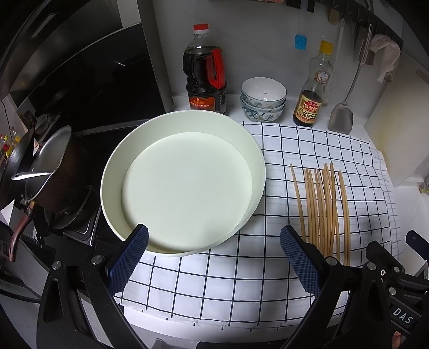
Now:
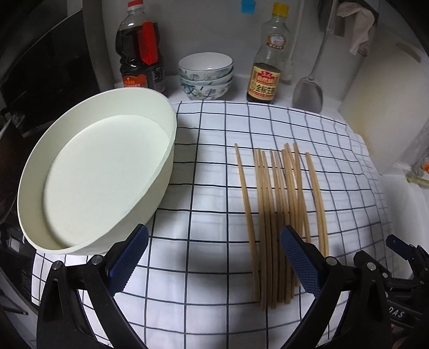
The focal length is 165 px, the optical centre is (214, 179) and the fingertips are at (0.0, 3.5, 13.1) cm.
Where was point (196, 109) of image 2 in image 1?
[258, 131]
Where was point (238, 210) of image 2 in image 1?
[295, 214]
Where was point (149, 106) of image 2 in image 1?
[225, 130]
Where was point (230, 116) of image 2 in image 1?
[285, 139]
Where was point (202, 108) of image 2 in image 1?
[263, 131]
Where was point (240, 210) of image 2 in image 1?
[296, 214]
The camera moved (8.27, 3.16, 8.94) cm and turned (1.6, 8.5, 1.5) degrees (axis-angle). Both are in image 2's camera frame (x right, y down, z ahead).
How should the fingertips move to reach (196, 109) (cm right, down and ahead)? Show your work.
Same point in image 1: (258, 131)
Lens distortion: too large to triangulate
Depth by eye ≈ 30.7 cm
Right of the camera ≈ -3.6 cm
Down from the camera ≈ -14.1 cm
Offset = (right, down, depth) − fingertips = (-3.6, -14.1, 30.7) − (0.0, 3.5, 13.1) = (-3.6, -17.6, 17.6) cm
Between the fingers? no
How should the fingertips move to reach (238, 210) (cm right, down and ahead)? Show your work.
Same point in image 1: (295, 214)
Lens distortion: too large to triangulate
Depth by eye ≈ 21.4 cm
Right of the camera = (x − centre x) × depth / focal length = (238 − 214) × 21.4 / 165 = 3.1 cm
Down from the camera = (y − centre y) × depth / focal length = (210 − 179) × 21.4 / 165 = 4.0 cm
Offset = (right, down, depth) − fingertips = (3.1, 4.0, 21.4) − (0.0, 3.5, 13.1) = (3.1, 0.5, 8.3) cm
Between the fingers? no
